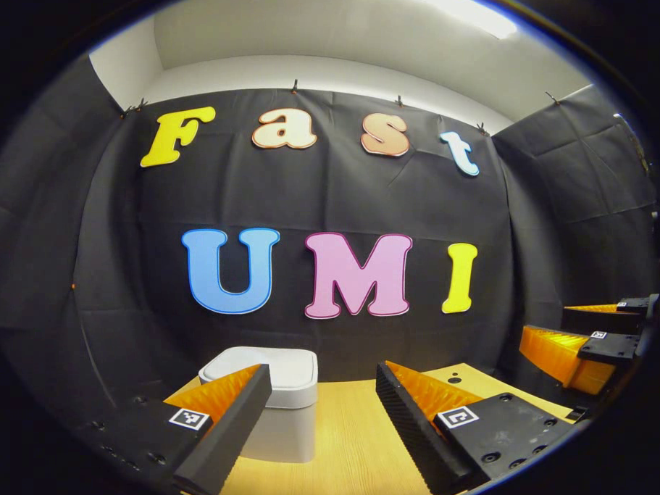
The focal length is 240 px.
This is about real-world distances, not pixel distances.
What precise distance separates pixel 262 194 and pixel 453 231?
28.61 inches

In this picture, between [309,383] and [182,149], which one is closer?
[309,383]

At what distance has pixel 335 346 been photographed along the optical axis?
2.416 ft

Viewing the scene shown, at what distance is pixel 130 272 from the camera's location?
60.3cm

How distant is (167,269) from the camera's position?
2.114 ft

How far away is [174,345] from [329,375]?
59.5cm

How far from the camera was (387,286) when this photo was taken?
763 millimetres

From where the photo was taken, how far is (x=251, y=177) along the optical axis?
72.0 cm

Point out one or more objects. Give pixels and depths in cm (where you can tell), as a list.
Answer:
- wooden desktop [352, 454]
- small white garbage bin [285, 408]: 26.3 cm

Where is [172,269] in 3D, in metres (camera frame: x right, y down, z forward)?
(-0.532, 0.076, 0.648)

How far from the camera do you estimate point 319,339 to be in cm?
73.0

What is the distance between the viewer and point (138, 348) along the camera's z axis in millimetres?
567

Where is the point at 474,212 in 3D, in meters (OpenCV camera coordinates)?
(0.626, -0.179, 0.854)

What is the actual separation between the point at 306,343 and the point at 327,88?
123.8cm

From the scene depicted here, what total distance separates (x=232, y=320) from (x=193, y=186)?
540 millimetres

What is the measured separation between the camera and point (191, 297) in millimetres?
664

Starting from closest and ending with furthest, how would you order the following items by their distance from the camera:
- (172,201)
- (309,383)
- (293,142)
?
(309,383), (172,201), (293,142)

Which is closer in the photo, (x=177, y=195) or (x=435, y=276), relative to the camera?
(x=177, y=195)
